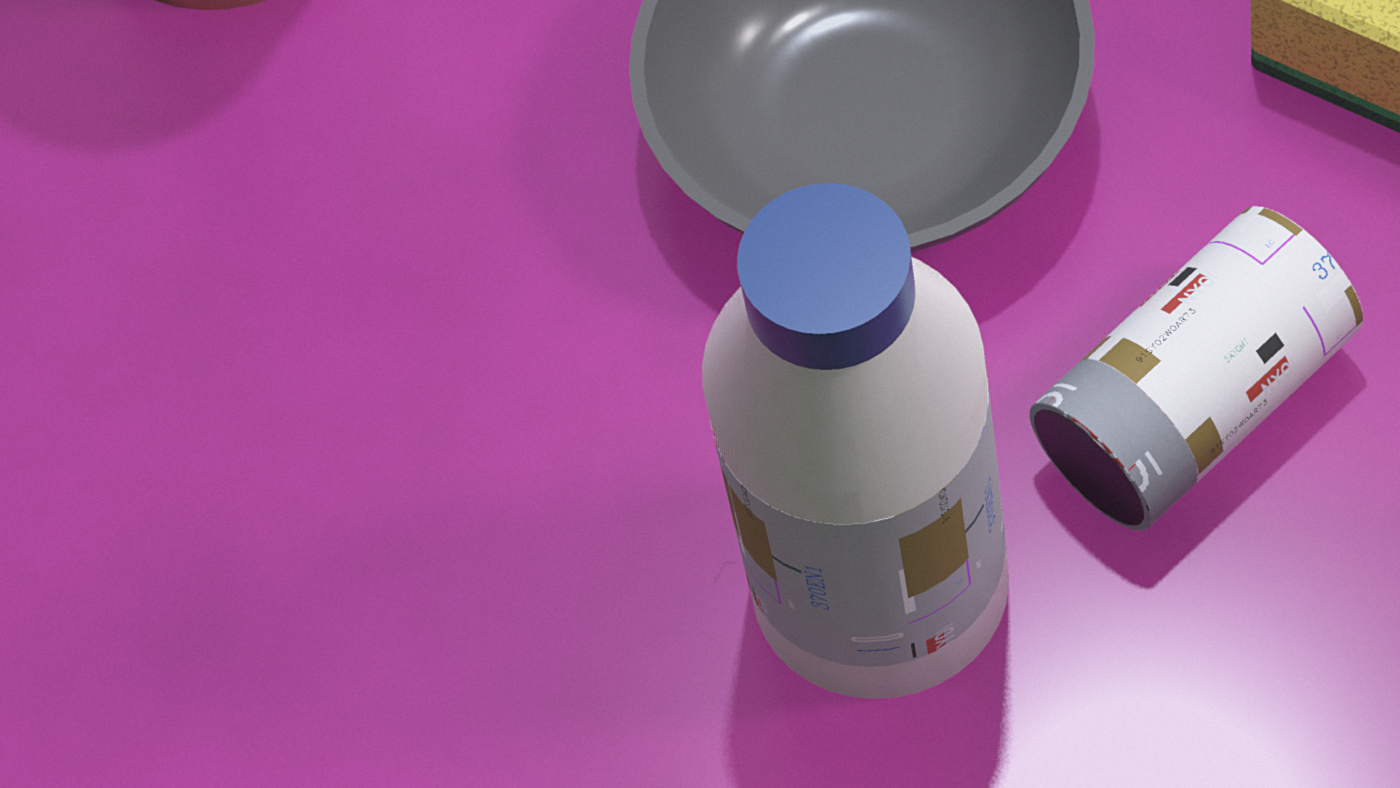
> Is it the case that the bottle at [857, 448] is closer to the camera than the spot at pixel [955, 52]? Answer yes or no.
Yes
> Depth reading at the battery at [1196, 367]? Say it as you would aloud.
Eighty-four centimetres
> Based on this photo, what's the distance between the bottle at [857, 448] and the battery at [1196, 367]? Say it as you would aloud.
Ten centimetres
> Depth estimate for the bowl at [862, 101], please. Say it as you would aloud.
Ninety-one centimetres
> Need depth of the spot at pixel [704, 115] from the camera. Say it as you would aloud.
Ninety-one centimetres
